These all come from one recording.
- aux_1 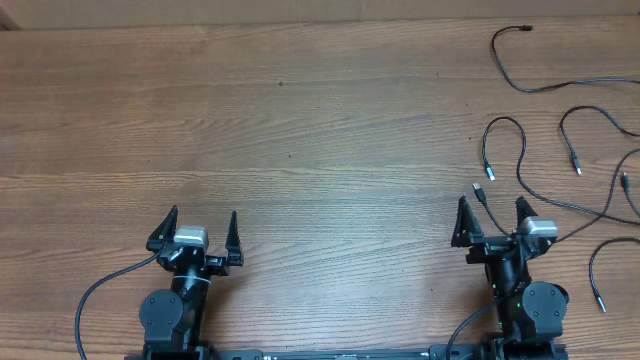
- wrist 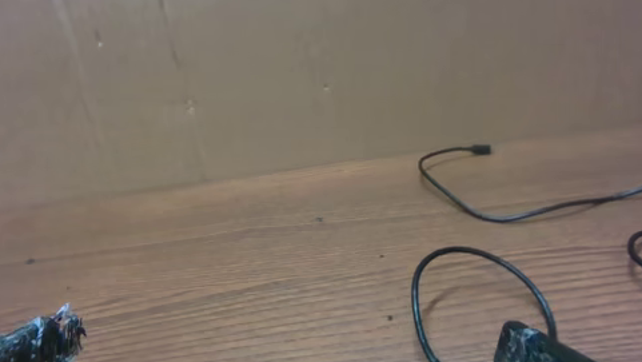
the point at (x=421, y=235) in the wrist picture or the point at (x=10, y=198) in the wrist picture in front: the point at (x=421, y=235) in the wrist picture
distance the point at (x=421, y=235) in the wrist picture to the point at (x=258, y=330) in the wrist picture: 19.0 cm
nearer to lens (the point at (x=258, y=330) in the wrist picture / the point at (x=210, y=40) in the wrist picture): the point at (x=258, y=330) in the wrist picture
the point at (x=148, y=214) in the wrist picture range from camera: 57.2 cm
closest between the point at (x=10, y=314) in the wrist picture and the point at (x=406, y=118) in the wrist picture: the point at (x=10, y=314) in the wrist picture
